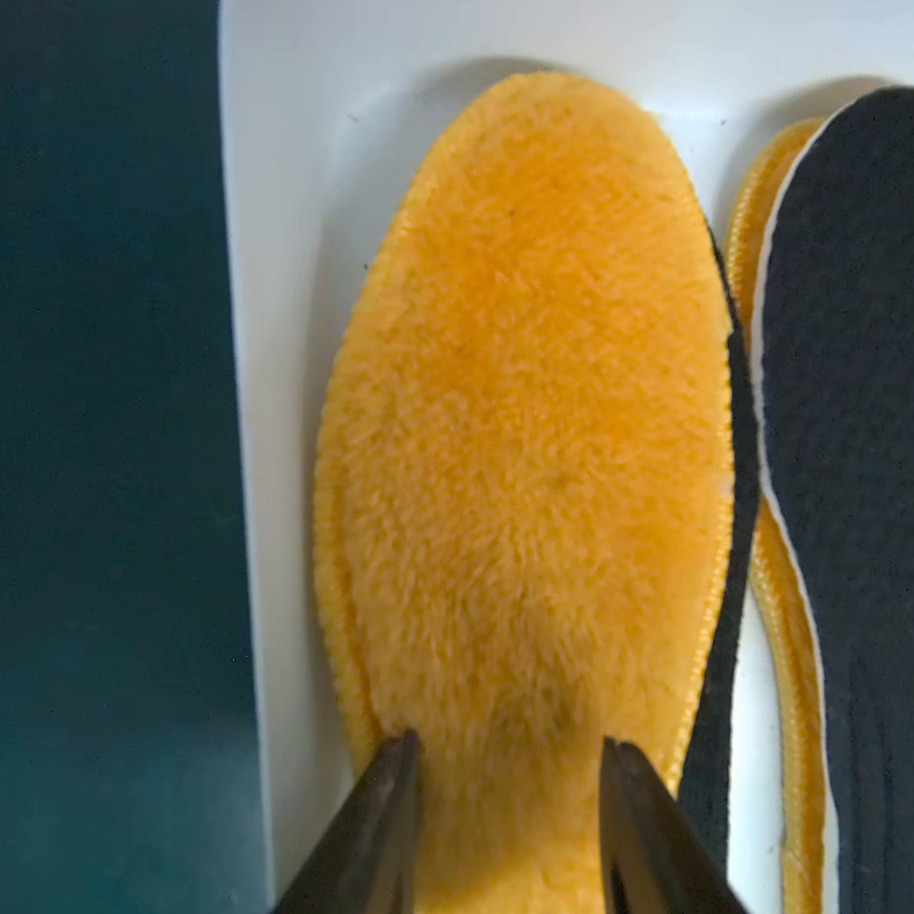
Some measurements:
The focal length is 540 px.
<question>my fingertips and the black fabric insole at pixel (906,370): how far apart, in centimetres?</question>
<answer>12</answer>
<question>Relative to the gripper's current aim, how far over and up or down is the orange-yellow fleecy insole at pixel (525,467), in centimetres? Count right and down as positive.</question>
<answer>[0, -5]</answer>
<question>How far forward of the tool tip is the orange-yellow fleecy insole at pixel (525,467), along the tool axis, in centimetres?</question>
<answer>2</answer>
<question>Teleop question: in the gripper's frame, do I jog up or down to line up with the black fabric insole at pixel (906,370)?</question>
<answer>up</answer>
